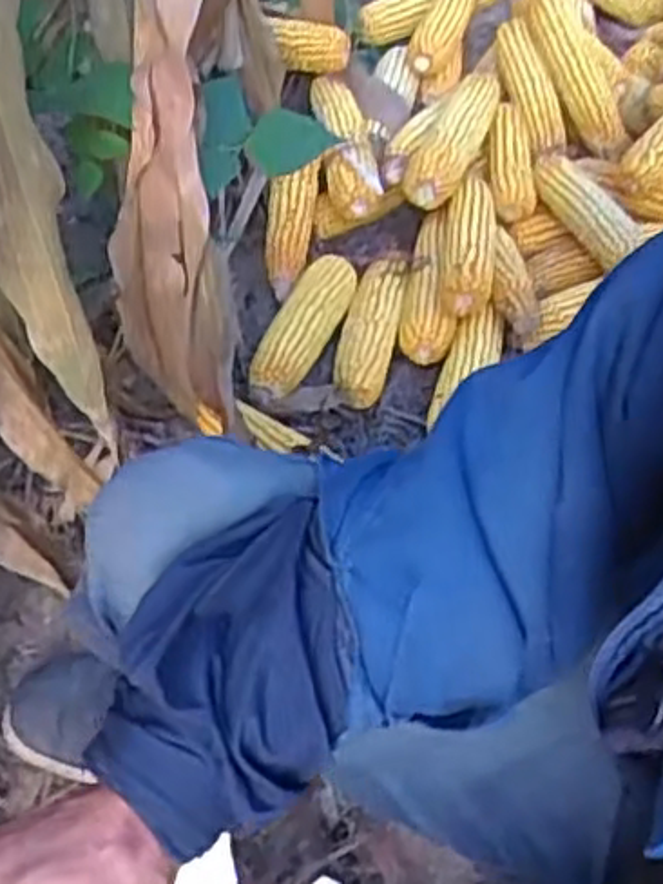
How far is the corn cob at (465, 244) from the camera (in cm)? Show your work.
Edges: (473, 172), (462, 318)
Physical size ≈ 15.5 cm
Apparent size = √((473 - 462)² + (318 - 172)²) = 146 px
Focal length ≈ 1080 px
Distance = focal length · physical size / apparent size = 1080 · 15.5 / 146 = 114.7 cm
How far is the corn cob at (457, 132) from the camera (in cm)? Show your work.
Edges: (494, 74), (414, 204)
Physical size ≈ 16.9 cm
Apparent size = √((494 - 414)² + (204 - 74)²) = 153 px
Distance = focal length · physical size / apparent size = 1080 · 16.9 / 153 = 119.3 cm
